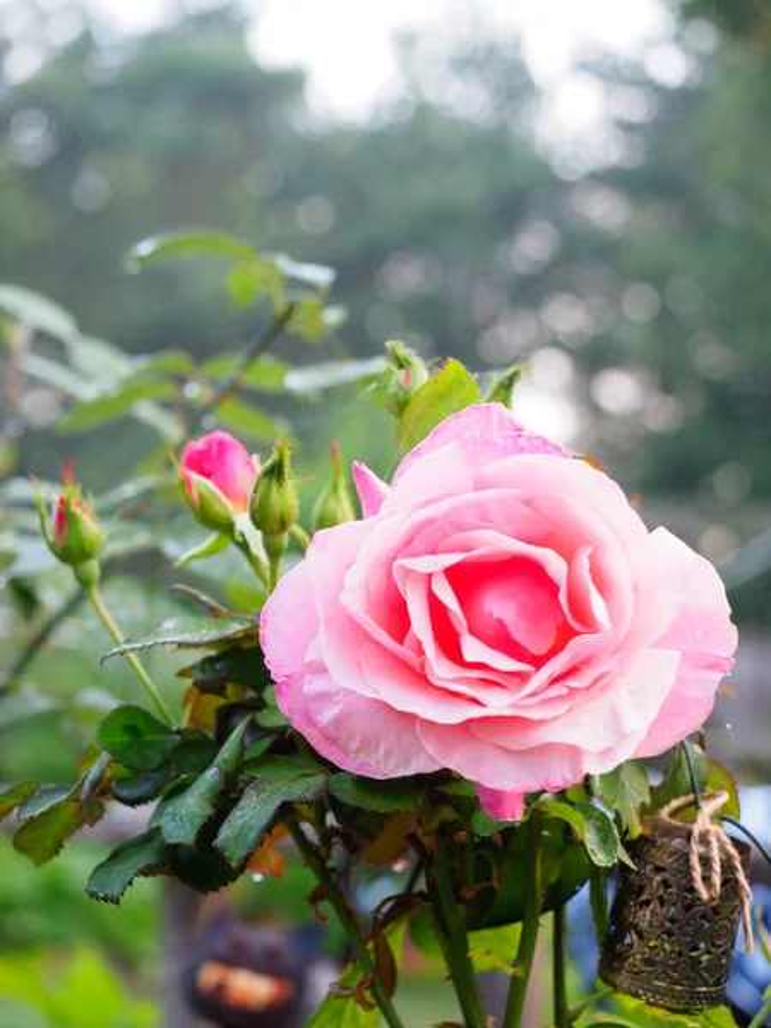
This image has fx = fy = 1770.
Compute the depth of the point at (484, 655) in camera coordinates. A rough figure will do.

358 millimeters

distance from the green leaf at (191, 634) to the hanging string at (713, 854)? A rough figure will do.

133 millimeters

Quick one: the pink rose flower at (496, 621) nearer the lens than the unopened bud at (71, 525)? Write 1 for yes and 0 for no.

1

In this picture, how far from the camera is the green leaf at (191, 634)? A rough figure will do.

402 millimeters

Camera-wise, the point at (398, 612) or the green stem at (127, 655), which is closer?

the point at (398, 612)

